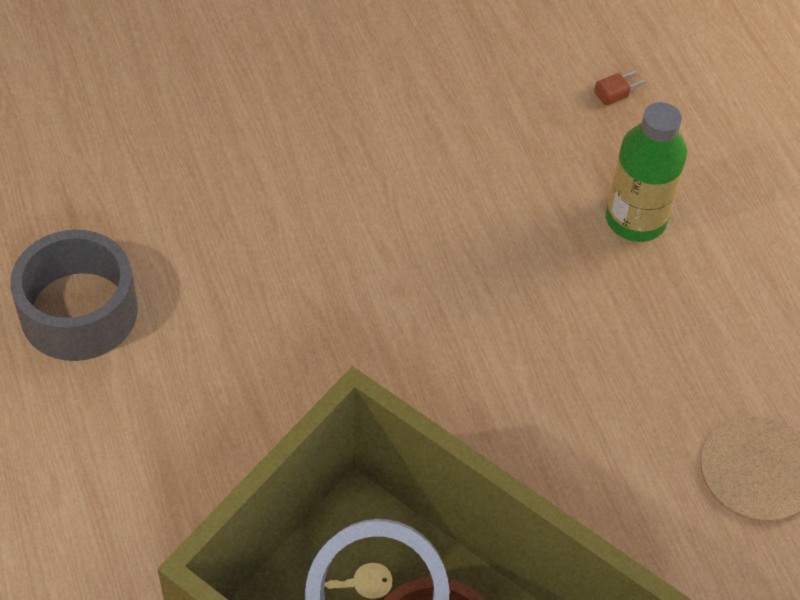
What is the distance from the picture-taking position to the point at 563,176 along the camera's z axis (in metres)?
1.37

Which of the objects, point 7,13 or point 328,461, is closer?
point 328,461

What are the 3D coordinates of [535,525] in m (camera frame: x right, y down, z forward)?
(0.091, 0.152, 1.068)

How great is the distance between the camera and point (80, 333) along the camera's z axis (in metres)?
1.22

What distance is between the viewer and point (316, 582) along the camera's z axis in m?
1.05

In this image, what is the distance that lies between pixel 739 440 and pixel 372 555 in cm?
30.1

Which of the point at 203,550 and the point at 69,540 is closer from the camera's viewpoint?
the point at 203,550

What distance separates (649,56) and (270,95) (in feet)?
1.15

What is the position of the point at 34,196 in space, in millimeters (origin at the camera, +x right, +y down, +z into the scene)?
(-309, -88, 1341)

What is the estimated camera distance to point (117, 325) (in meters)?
1.24

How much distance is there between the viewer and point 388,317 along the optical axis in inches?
50.55

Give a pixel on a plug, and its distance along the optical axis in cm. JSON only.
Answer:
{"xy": [615, 87], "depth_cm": 141.3}

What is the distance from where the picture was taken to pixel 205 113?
1.40m

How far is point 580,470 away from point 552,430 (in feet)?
0.13

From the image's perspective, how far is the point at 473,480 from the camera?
108.3 centimetres

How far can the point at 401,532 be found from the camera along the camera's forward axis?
1.05 metres

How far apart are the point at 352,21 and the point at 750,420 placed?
52.9cm

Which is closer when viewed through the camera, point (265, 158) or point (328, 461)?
point (328, 461)
